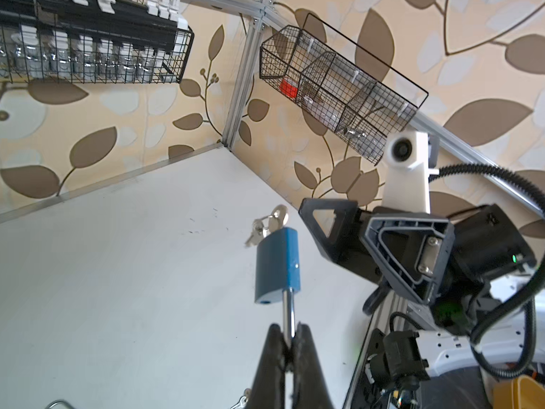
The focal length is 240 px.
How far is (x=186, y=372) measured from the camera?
0.43 metres

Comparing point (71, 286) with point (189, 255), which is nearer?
point (71, 286)

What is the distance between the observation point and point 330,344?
0.54 meters

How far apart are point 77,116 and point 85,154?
89mm

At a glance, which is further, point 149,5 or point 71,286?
point 71,286

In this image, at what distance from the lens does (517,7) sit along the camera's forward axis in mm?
404

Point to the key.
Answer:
[277,216]

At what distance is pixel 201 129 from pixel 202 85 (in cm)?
14.4

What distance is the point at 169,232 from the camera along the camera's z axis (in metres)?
0.59

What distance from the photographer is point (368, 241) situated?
0.496 ft

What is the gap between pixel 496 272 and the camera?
206 millimetres

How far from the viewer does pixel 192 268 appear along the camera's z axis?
552 mm

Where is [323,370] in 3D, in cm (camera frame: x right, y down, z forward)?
(11.2, 33.0, 50.1)

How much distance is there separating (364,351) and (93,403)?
521 mm

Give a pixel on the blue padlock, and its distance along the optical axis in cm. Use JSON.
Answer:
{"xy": [277, 265], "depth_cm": 9.7}

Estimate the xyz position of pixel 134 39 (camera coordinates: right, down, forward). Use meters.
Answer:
(-0.184, -0.208, 0.334)

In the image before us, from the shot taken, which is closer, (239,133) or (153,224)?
(153,224)

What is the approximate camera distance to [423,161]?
0.21 meters

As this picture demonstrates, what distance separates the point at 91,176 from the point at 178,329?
41.1 centimetres
